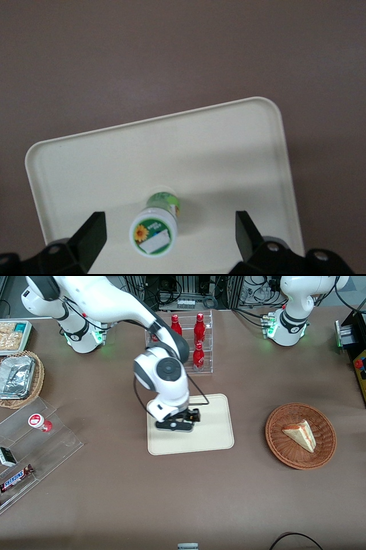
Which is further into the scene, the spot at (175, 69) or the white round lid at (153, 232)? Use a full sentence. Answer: For the spot at (175, 69) versus the white round lid at (153, 232), the deeper object is the spot at (175, 69).
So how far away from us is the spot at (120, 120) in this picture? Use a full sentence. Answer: The estimated depth of the spot at (120, 120) from the camera is 332 mm.
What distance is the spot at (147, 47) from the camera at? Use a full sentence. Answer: Looking through the camera, the spot at (147, 47) is about 322 mm away.
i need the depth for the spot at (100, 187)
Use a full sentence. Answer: Judging by eye, the spot at (100, 187) is 340 mm from the camera.
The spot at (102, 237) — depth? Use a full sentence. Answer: The picture puts the spot at (102, 237) at a depth of 134 mm.
